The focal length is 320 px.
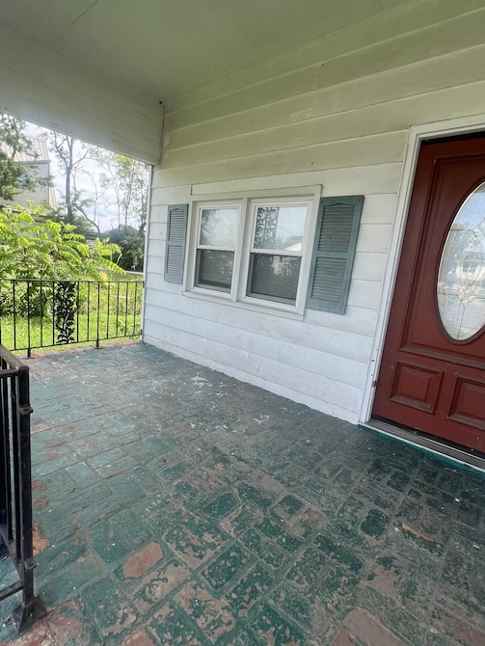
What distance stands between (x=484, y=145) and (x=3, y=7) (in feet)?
13.0

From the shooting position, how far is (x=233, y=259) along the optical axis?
3620mm

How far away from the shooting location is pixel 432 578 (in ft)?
4.70

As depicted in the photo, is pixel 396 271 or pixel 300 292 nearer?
pixel 396 271

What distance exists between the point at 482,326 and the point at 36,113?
174 inches

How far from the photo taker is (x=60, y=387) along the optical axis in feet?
9.65

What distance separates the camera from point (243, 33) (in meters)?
2.76

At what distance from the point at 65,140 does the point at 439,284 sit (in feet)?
47.8

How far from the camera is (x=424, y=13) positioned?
7.47ft

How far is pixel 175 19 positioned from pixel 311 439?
11.8 ft

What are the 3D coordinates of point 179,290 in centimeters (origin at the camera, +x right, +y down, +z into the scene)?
(-82, -42, 415)

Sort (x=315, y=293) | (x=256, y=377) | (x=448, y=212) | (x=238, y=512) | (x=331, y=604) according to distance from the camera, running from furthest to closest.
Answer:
(x=256, y=377)
(x=315, y=293)
(x=448, y=212)
(x=238, y=512)
(x=331, y=604)

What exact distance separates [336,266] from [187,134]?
260 centimetres

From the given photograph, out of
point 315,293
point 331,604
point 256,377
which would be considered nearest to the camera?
point 331,604

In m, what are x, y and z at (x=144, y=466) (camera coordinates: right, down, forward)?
(-0.61, 0.89, 1.98)

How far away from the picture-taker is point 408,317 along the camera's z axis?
2.57 meters

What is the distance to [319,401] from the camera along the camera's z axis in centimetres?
298

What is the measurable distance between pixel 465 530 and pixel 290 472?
3.10 ft

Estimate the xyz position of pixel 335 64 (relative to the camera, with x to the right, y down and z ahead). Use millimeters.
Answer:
(773, -2175, 2707)

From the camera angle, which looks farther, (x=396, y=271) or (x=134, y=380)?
(x=134, y=380)

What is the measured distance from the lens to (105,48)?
310 centimetres

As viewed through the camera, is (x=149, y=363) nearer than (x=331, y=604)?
No

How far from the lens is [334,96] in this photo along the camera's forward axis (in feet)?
8.97
